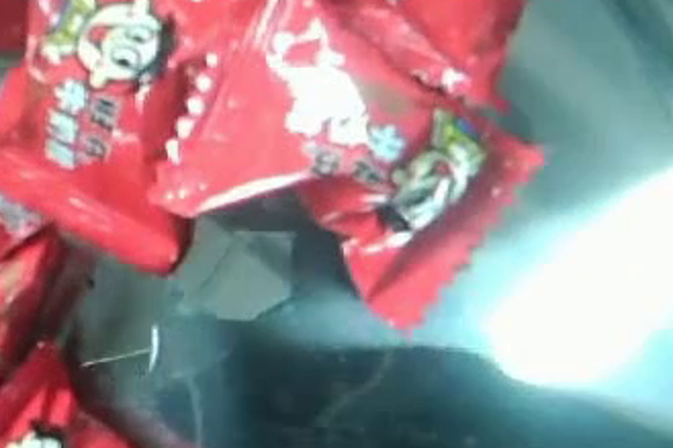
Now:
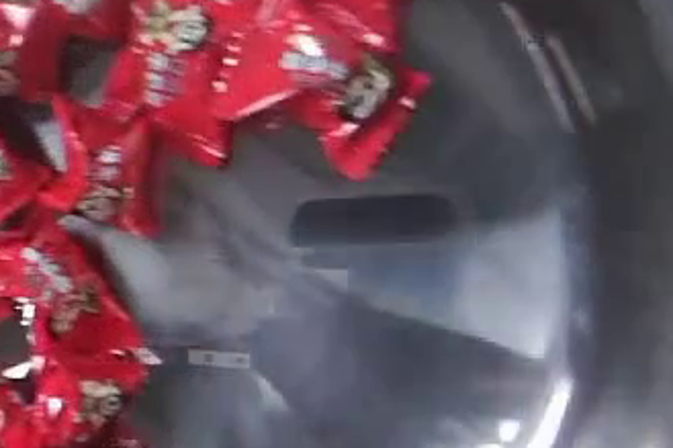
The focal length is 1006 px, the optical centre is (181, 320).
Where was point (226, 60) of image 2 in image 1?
[190, 103]
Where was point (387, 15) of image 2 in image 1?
[487, 43]
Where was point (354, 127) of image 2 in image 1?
[407, 240]
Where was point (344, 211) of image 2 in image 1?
[376, 362]
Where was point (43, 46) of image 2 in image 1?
out of view
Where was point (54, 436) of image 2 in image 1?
out of view
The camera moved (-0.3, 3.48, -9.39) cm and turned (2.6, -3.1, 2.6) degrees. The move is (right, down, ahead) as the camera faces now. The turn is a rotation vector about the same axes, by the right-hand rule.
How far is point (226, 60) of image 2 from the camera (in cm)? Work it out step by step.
Same point in image 1: (190, 103)
Lens distortion: small
Corrected for the turn = (190, 103) rotated by (-2.6, 3.1, -2.6) degrees = (235, 149)
Shift in y = 149 - 60 = 89 px
Pixels from centre = 149 - 320 = -171 px
Depth = (focal length × move down - pixels from centre × move ahead) / shift = (1006 × 3.48 - (-171) × (-9.39)) / 89 = (3500.88 - 1605.69) / 89 = 1895.19 / 89 = 21.3 cm
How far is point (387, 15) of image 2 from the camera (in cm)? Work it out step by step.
Same point in image 1: (487, 43)
Lens distortion: small
Corrected for the turn = (487, 43) rotated by (-2.6, 3.1, -2.6) degrees = (531, 72)
Shift in x = 531 - 387 = 144 px
Pixels from centre = 531 - 181 = 350 px
Depth = (focal length × move right - pixels from centre × move ahead) / shift = (1006 × (-0.3) - 350 × (-9.39)) / 144 = (-301.8 - (-3286.5)) / 144 = 2984.7 / 144 = 20.7 cm
